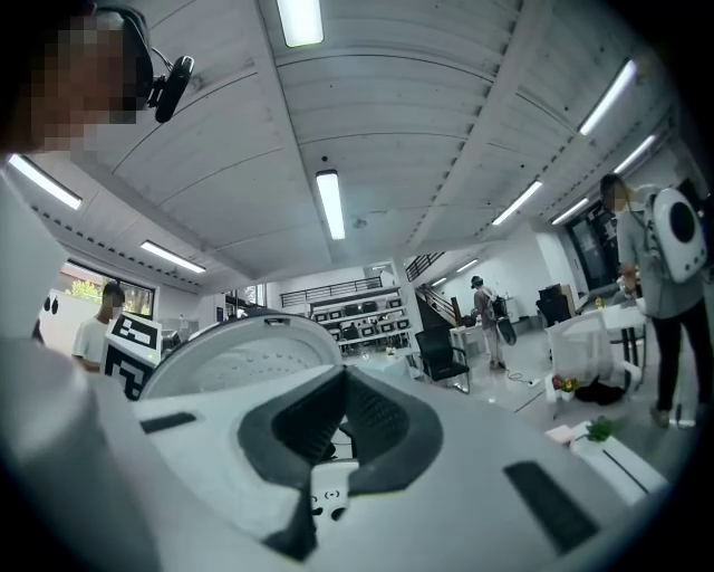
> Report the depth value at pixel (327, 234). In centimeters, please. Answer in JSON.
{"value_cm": 273.9}
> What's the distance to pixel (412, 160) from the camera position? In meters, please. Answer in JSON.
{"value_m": 1.606}
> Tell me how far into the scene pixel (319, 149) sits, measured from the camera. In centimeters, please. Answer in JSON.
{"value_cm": 135.3}
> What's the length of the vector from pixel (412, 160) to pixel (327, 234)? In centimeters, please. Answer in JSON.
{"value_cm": 166.8}
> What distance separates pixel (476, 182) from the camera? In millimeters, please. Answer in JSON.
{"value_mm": 1952}
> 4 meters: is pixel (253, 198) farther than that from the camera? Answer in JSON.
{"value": false}
